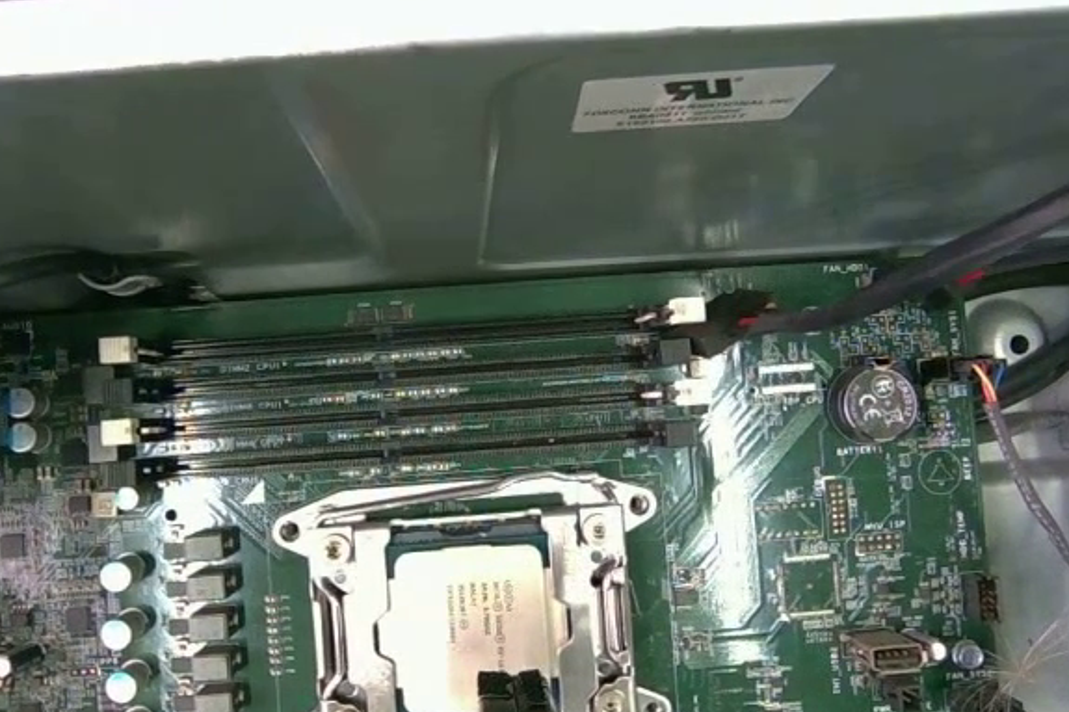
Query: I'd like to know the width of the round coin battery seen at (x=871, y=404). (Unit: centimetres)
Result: 2.3 cm
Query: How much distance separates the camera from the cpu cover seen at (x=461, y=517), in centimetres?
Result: 19.1 cm
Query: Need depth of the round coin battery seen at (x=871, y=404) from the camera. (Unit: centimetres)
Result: 19.6 cm
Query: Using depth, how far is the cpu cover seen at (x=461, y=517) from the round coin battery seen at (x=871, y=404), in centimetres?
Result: 11.4 cm
